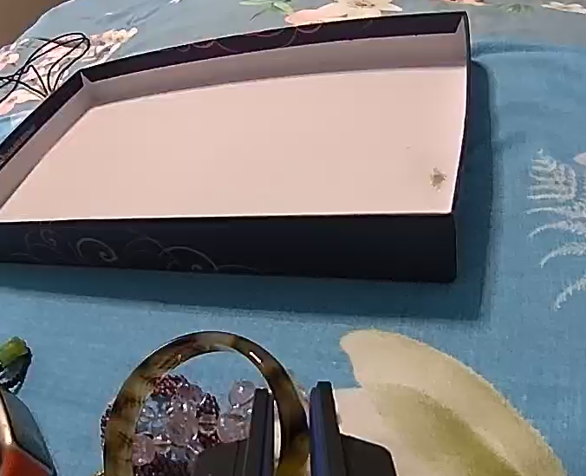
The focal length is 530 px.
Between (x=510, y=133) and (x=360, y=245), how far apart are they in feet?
0.367

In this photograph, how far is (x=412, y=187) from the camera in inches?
8.86

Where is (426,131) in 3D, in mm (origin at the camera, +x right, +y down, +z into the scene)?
(65, -53, 254)

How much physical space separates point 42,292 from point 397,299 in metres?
0.168

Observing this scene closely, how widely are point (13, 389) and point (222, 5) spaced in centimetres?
57.6

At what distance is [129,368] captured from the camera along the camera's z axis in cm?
19.0

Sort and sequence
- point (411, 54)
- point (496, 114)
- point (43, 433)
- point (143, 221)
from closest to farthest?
point (43, 433), point (143, 221), point (496, 114), point (411, 54)

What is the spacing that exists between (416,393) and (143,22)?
97.8cm

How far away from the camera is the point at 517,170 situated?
218 millimetres

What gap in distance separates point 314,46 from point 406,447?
0.856 feet

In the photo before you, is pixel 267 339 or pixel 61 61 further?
pixel 61 61

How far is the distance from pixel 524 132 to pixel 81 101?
32.6 centimetres

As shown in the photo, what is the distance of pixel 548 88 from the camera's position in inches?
10.06

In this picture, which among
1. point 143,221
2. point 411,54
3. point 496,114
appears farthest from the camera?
point 411,54

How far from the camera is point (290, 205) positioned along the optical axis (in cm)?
23.8

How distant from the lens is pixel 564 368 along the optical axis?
0.145m

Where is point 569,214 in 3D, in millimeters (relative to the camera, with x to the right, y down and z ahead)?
(110, -11, 191)

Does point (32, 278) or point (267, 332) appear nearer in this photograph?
point (267, 332)

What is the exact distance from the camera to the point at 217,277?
21.5 centimetres

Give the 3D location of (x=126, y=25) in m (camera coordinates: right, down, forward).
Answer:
(-0.335, -0.435, 0.986)

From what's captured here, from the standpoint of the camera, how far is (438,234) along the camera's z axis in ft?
0.552

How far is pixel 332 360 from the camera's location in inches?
6.73

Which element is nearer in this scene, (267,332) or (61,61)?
(267,332)
